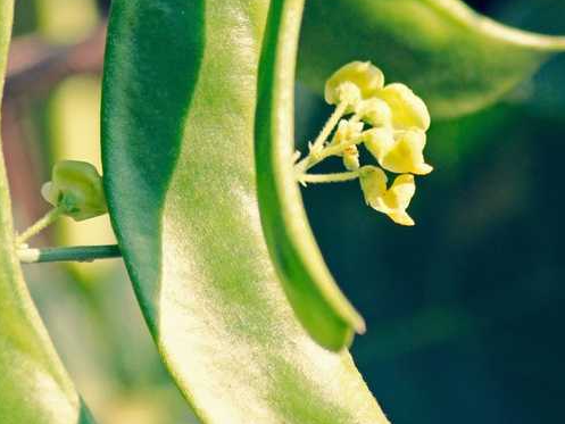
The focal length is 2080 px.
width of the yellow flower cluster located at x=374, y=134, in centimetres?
1.6 cm.
